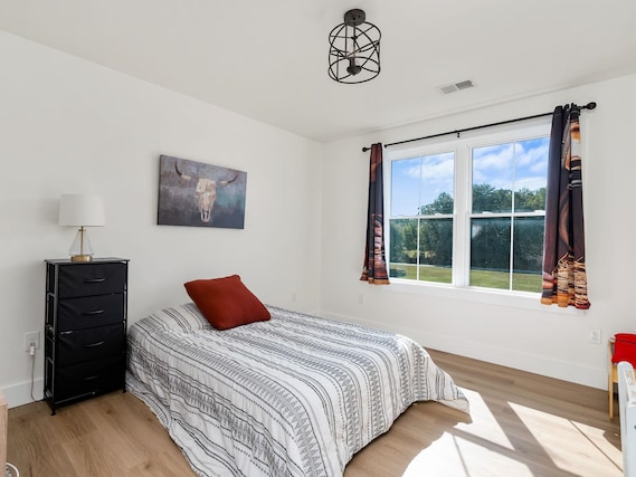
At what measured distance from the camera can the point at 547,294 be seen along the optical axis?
3.02 meters

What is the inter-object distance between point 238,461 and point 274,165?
315 cm

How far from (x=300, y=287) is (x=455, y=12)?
333 centimetres

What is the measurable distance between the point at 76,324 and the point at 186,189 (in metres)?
1.45

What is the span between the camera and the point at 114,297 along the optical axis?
2417mm

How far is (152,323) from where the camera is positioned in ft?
8.56

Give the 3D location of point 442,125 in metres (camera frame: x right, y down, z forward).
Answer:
(1.31, -1.20, 3.73)

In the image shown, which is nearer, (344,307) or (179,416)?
(179,416)

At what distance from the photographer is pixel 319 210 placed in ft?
15.6

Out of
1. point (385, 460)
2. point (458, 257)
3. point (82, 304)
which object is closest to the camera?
point (385, 460)

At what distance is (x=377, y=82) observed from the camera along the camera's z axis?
9.57 feet

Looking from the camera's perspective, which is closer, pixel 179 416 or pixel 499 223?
pixel 179 416

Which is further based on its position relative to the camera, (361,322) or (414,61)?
(361,322)

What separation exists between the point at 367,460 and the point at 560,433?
50.0 inches

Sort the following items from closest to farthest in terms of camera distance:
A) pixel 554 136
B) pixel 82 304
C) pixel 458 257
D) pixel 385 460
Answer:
pixel 385 460, pixel 82 304, pixel 554 136, pixel 458 257

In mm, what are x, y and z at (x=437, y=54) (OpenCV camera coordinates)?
(841, -1303, 2488)

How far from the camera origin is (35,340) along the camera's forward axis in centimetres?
236

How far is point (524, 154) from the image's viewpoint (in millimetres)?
3341

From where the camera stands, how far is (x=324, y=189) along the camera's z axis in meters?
4.74

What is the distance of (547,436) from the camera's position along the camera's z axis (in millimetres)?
2166

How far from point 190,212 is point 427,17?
7.98 ft

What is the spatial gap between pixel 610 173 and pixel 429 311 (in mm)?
1968

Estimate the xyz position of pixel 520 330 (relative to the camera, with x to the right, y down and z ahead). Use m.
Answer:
(1.86, 0.84, 3.27)
